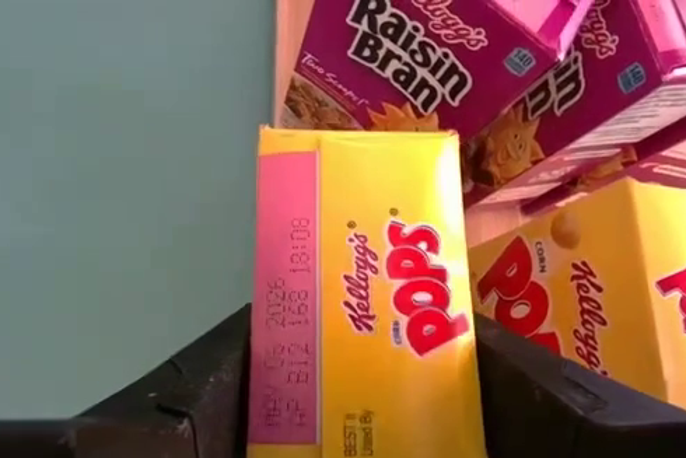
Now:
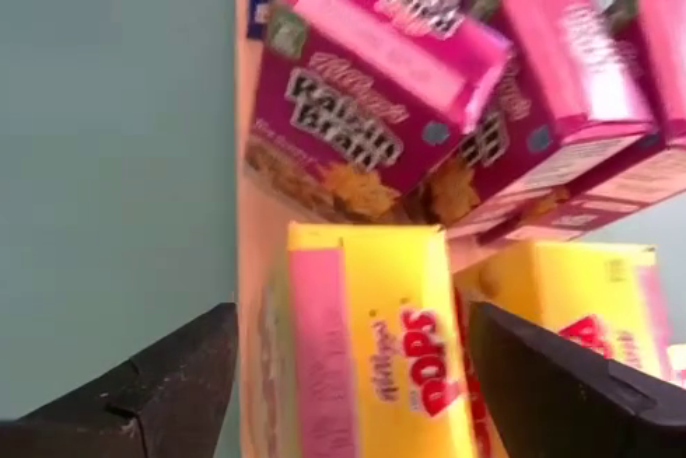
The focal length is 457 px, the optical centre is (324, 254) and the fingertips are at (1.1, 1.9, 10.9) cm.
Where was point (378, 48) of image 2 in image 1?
out of view
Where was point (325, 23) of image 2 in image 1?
out of view
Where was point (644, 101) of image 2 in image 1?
out of view
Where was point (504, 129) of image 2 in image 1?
[581, 72]
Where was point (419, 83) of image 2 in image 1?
[505, 1]
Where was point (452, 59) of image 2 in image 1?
out of view
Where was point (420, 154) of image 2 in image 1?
[494, 90]
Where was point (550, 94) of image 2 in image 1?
[650, 26]
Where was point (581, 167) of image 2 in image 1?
[663, 120]
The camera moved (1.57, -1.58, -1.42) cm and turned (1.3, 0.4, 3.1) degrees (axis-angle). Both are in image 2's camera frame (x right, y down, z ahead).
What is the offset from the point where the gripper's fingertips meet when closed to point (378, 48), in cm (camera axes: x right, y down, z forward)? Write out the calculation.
In image 1: out of view, so can't triangulate
Estimated depth: about 13.3 cm
Right of the camera = (x - centre x) * depth / focal length = (378 - 324) * 13.3 / 457 = 1.6 cm
Down from the camera = (y - centre y) * depth / focal length = (48 - 254) * 13.3 / 457 = -6.0 cm
From the fingertips = (right, down, depth) - fingertips = (1.6, -6.0, 13.3) - (1.1, 1.9, 10.9) = (0.5, -7.9, 2.4) cm
Between the fingers? no
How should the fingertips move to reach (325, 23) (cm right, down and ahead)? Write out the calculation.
In image 1: out of view, so can't triangulate
Estimated depth: about 13.3 cm
Right of the camera = (x - centre x) * depth / focal length = (325 - 324) * 13.3 / 457 = 0.0 cm
Down from the camera = (y - centre y) * depth / focal length = (23 - 254) * 13.3 / 457 = -6.7 cm
From the fingertips = (right, down, depth) - fingertips = (0.0, -6.7, 13.3) - (1.1, 1.9, 10.9) = (-1.1, -8.6, 2.4) cm
Between the fingers? no
